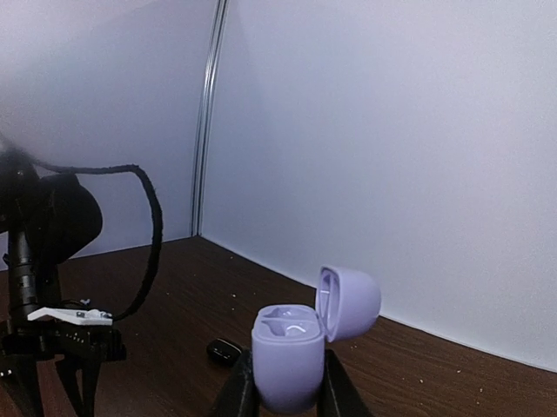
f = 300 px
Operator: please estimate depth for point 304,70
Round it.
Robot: 70 centimeters
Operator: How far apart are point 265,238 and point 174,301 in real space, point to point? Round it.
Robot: 33 centimeters
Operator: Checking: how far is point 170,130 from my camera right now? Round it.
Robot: 85 centimeters
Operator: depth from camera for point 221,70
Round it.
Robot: 89 centimeters
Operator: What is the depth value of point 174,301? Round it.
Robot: 55 centimeters
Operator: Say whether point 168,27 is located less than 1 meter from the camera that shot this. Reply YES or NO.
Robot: YES
